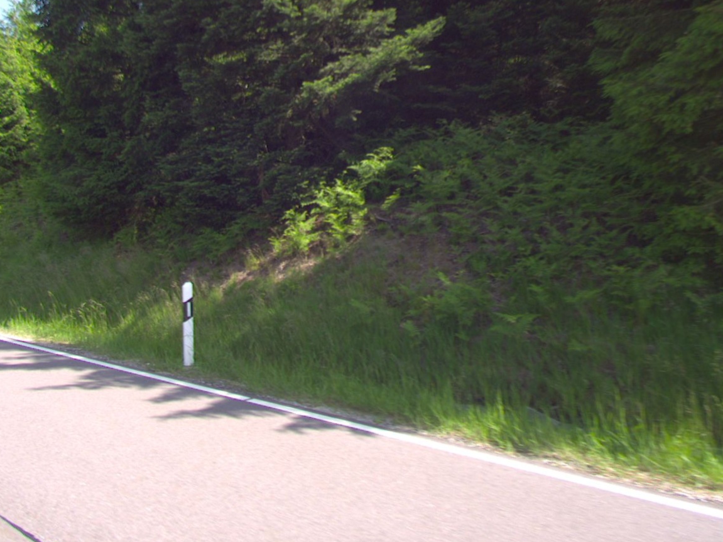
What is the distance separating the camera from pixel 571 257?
8.31 meters

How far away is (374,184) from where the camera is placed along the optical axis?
11528mm

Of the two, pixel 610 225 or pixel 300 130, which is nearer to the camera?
pixel 610 225

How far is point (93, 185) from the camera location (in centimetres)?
1356

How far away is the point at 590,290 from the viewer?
7.84 meters

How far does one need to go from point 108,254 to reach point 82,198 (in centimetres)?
140

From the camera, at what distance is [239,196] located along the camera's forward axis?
12.0 m

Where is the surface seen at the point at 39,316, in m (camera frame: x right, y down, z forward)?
(-7.27, 1.01, 13.54)

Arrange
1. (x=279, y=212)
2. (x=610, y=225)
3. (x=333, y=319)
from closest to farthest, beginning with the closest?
1. (x=610, y=225)
2. (x=333, y=319)
3. (x=279, y=212)

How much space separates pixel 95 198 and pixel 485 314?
406 inches

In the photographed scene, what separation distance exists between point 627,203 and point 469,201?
2423 millimetres

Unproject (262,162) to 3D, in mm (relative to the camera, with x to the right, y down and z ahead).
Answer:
(-1925, -2030, 11871)

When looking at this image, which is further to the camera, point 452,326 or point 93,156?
point 93,156

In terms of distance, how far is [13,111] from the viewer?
80.1ft

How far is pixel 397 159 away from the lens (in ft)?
42.1

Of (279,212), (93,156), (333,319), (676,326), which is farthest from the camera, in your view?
(93,156)

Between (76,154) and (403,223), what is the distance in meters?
8.65

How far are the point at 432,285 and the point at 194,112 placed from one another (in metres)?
6.48

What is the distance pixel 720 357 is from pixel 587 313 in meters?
1.52

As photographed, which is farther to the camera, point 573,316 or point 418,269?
point 418,269

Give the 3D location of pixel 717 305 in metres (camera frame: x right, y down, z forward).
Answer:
(3.68, 0.33, 7.01)

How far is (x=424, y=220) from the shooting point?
1001cm

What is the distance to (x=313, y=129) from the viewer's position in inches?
445
